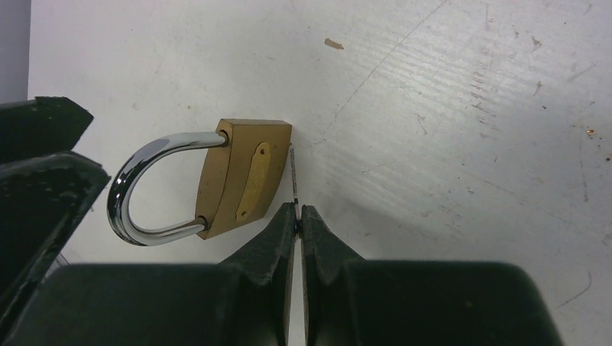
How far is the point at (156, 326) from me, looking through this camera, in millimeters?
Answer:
Approx. 30 mm
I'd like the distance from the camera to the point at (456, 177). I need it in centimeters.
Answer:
Approx. 14.5 cm
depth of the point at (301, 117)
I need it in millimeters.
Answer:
Approx. 186 mm
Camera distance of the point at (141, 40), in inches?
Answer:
Approx. 10.1 in
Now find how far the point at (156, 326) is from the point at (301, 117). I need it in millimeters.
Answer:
Approx. 164 mm
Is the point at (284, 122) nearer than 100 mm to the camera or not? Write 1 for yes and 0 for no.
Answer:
0
